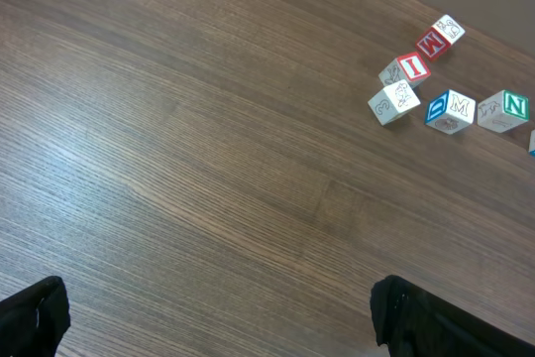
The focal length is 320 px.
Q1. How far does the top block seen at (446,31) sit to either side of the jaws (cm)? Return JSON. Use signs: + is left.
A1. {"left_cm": -24.2}

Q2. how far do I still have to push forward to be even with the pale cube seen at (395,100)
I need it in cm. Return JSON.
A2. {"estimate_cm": 24.5}

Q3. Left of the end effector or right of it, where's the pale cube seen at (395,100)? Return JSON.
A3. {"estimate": "right"}

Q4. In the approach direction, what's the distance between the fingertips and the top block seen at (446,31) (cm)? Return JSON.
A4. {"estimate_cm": 31.6}

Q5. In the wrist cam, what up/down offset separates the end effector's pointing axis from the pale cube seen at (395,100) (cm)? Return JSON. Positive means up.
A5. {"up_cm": 0.4}

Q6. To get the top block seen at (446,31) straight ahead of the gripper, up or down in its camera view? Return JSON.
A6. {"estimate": "up"}

